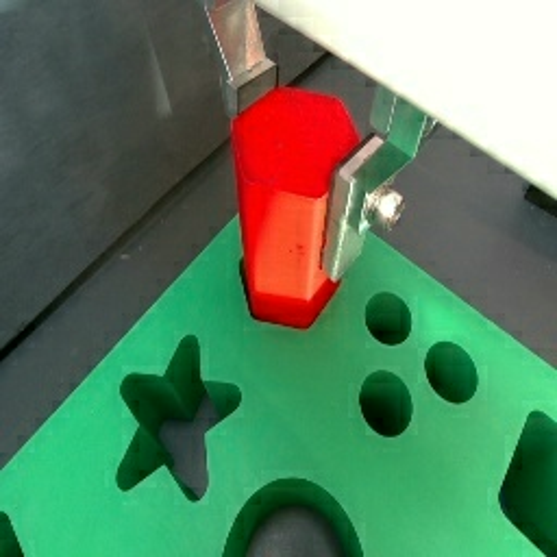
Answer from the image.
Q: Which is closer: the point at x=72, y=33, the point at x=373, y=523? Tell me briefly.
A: It looks like the point at x=373, y=523 is nearer.
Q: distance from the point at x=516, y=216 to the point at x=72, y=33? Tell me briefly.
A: The distance is about 34.0 centimetres.
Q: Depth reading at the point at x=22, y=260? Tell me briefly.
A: Roughly 23.7 centimetres from the viewpoint.
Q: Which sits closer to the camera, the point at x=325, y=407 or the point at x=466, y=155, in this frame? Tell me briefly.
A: The point at x=325, y=407, by the look of it.
